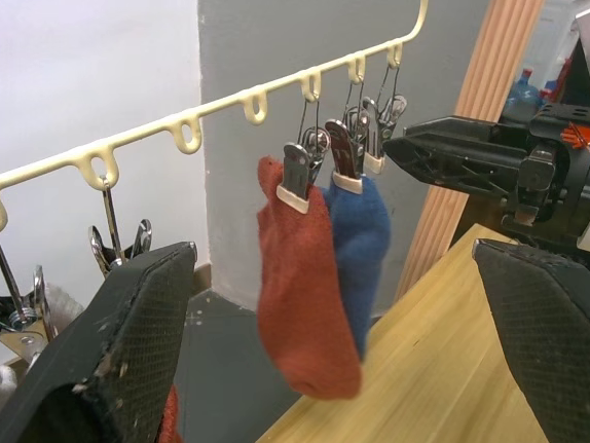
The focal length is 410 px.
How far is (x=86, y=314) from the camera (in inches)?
2.69

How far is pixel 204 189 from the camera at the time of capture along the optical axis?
116.9cm

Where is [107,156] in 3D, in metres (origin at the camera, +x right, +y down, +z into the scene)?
(-0.059, -0.020, 0.126)

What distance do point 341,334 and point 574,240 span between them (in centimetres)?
13.2

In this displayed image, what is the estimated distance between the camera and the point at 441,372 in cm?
35.6

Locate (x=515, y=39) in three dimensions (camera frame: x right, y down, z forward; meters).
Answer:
(0.202, -0.167, 0.361)

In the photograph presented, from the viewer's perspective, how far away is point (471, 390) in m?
0.34

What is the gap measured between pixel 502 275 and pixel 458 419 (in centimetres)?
28.4

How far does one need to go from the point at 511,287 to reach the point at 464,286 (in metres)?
0.40

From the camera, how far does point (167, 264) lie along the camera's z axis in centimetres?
8.6

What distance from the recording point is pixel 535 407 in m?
0.08

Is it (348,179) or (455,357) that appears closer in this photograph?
(348,179)

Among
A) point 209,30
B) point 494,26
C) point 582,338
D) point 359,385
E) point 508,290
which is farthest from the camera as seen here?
point 209,30

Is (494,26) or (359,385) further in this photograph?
(494,26)

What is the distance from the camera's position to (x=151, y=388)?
2.90 inches

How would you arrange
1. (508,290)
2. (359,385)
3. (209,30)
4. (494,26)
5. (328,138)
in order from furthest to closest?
(209,30)
(494,26)
(359,385)
(328,138)
(508,290)

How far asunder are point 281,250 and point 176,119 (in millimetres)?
115

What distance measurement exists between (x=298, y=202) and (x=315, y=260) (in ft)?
0.11

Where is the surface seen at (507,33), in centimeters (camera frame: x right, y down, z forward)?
(19.5, -17.3, 36.1)

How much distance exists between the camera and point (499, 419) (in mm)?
323

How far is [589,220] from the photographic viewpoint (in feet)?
0.55

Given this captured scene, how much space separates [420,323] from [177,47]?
80.9cm

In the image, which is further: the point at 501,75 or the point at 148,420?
the point at 501,75
